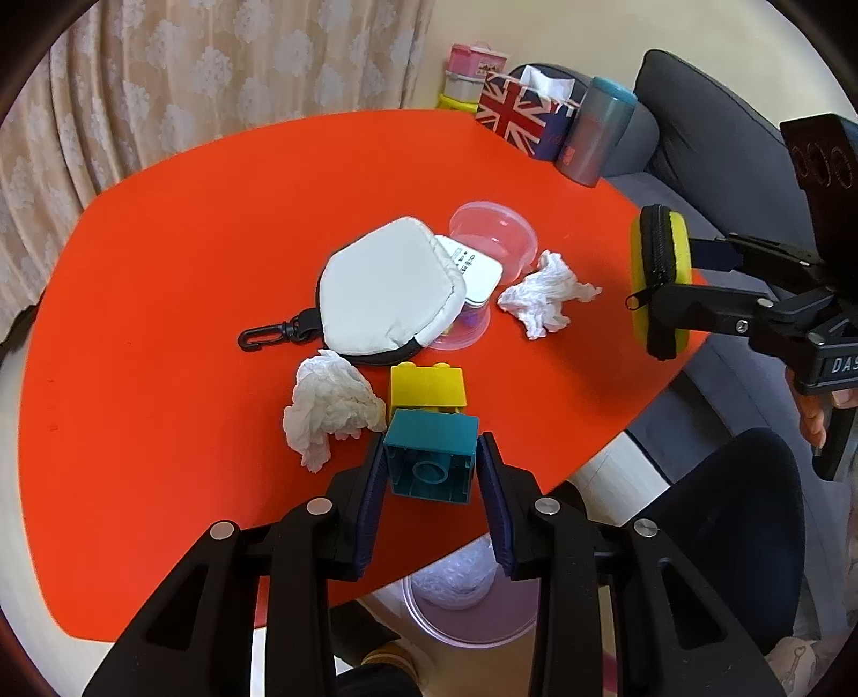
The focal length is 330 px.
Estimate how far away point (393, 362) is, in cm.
15.2
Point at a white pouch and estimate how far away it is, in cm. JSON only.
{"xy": [386, 290], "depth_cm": 15.8}
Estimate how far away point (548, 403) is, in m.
0.183
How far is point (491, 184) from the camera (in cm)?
31.2
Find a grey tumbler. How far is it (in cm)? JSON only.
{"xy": [596, 134], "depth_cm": 30.7}
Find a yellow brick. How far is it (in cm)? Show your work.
Position in the image: (427, 386)
Edge pixels: (390, 386), (464, 386)
Size in pixels = 464 - 390 = 74 px
Physical size: about 3.2 cm
Depth = focal length * physical size / size in pixels = 330 * 3.2 / 74 = 14.3 cm
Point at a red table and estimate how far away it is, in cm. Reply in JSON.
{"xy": [188, 268], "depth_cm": 18.7}
